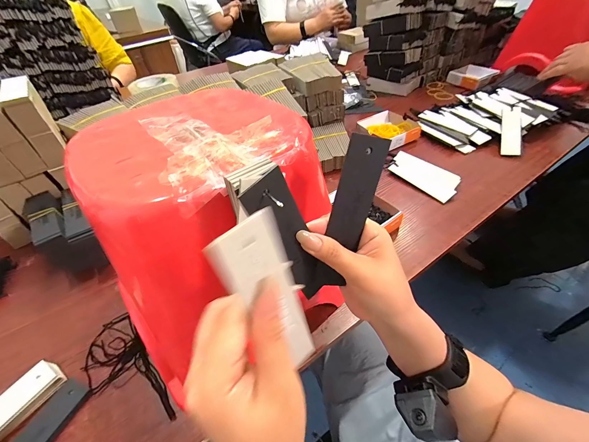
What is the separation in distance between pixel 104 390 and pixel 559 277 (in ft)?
5.17

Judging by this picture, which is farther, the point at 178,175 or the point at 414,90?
the point at 414,90

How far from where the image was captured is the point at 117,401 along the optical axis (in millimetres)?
285

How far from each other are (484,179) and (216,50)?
91.39 inches

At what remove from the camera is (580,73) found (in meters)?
0.62

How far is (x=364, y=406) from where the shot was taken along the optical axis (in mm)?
432

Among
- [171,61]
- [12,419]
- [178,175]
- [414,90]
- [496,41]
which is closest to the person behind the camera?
[178,175]

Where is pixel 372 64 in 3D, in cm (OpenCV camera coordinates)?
(24.2, -48.7, 85.0)

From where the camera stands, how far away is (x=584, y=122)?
63.4 centimetres

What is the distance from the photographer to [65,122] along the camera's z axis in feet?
1.54

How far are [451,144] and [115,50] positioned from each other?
1481mm

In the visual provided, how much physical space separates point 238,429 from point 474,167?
60.5 cm

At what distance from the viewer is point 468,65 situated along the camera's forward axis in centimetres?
91.9

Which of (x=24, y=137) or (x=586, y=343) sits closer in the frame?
(x=24, y=137)

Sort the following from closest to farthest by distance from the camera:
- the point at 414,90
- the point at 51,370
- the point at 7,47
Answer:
1. the point at 51,370
2. the point at 7,47
3. the point at 414,90

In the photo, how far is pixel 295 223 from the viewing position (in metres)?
0.19

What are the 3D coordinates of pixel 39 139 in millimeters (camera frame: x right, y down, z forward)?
(-383, -122, 410)

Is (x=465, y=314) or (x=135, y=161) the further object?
(x=465, y=314)

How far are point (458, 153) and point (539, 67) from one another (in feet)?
1.78

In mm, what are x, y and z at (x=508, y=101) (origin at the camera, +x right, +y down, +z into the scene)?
(495, -276, 631)

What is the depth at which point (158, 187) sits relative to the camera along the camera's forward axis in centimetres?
18.2

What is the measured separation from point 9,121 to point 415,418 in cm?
59.4

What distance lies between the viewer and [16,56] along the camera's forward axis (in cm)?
50.6
